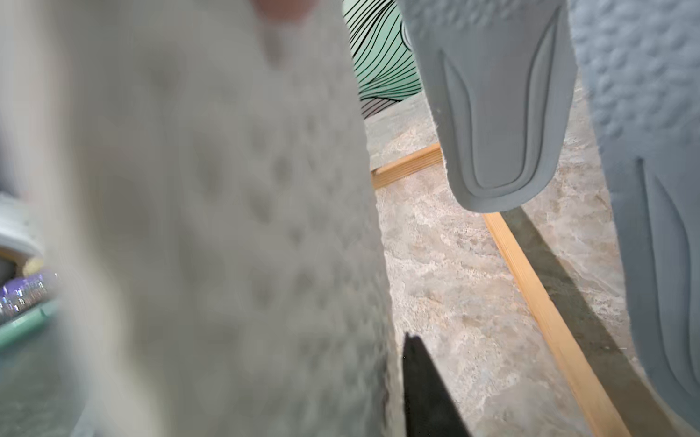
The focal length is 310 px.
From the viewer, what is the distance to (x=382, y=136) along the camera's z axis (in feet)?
1.80

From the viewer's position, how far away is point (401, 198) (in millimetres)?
423

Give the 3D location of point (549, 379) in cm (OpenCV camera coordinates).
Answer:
(14.0, 10.4, 22.0)

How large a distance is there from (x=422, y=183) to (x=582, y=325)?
0.24 metres

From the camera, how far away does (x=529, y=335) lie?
243 millimetres

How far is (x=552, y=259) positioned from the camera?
272 mm

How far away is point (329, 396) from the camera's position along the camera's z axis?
6.0 centimetres

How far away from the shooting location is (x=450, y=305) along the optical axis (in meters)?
0.29

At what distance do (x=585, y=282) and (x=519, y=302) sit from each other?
52 millimetres

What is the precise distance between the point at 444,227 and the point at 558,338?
0.16m

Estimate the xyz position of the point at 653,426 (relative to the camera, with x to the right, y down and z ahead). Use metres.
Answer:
(0.177, 0.113, 0.181)

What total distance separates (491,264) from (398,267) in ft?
0.32

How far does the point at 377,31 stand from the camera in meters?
0.56

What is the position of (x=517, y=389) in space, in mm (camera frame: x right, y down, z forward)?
(120, 113, 226)

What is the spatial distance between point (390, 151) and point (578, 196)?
27.8 cm

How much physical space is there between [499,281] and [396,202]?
0.17 metres

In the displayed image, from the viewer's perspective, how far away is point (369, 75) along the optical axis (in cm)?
60.8

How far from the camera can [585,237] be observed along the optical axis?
0.882ft
